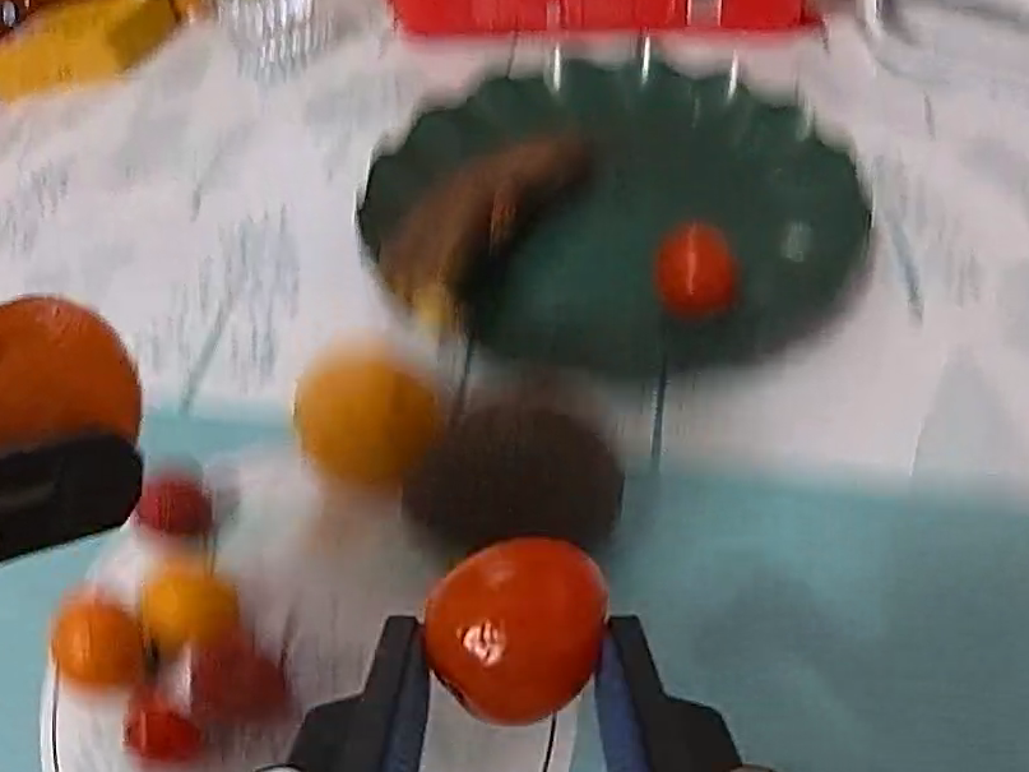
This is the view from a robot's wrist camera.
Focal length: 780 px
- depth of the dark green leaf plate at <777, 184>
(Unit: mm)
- 355 mm.
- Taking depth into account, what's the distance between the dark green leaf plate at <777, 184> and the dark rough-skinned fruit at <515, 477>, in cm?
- 22.6 cm.
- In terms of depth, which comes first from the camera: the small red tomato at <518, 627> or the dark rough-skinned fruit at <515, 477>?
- The small red tomato.
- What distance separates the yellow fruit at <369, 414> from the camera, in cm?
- 26.3 cm.
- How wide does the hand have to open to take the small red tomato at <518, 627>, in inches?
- 1.1 in.
